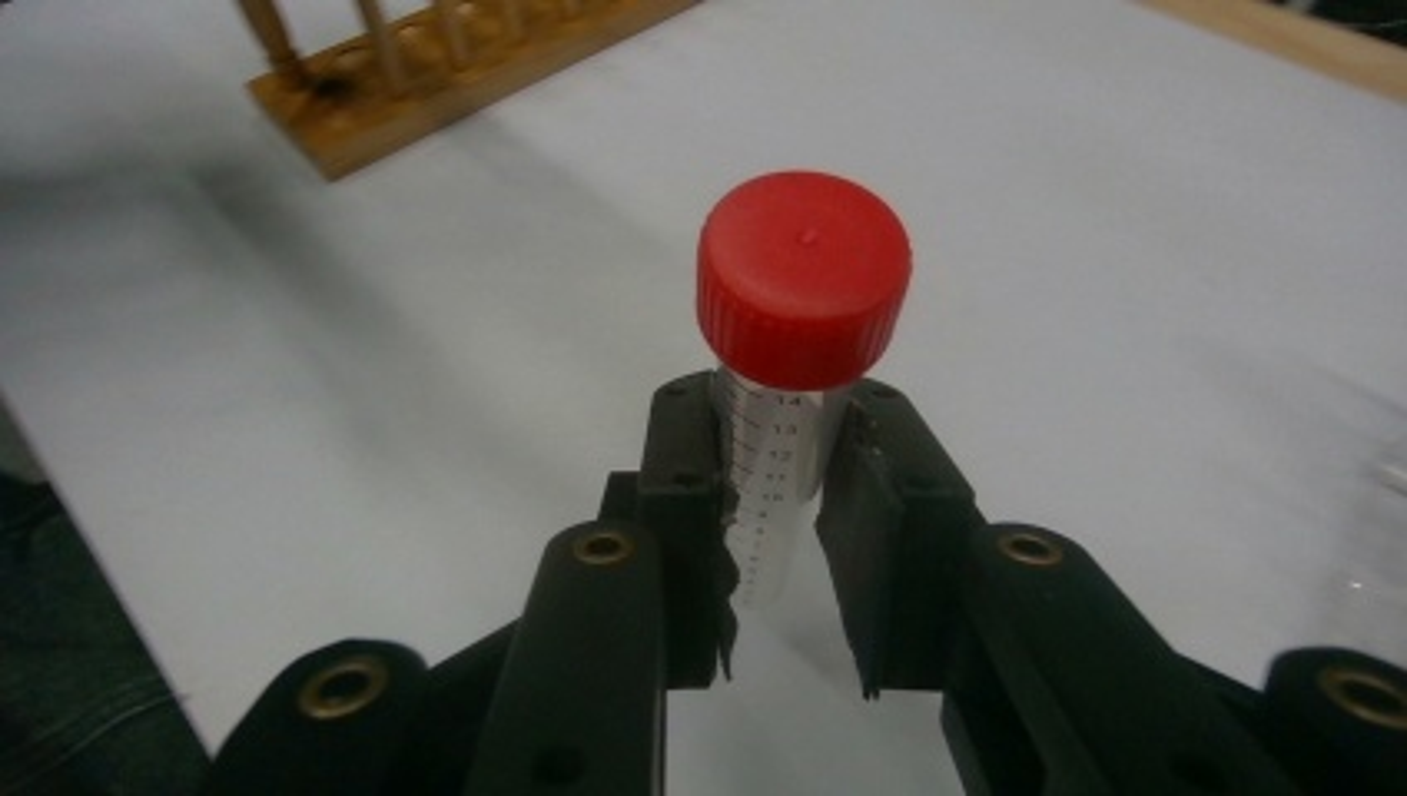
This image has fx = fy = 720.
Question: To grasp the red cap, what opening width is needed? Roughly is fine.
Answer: 2 centimetres.

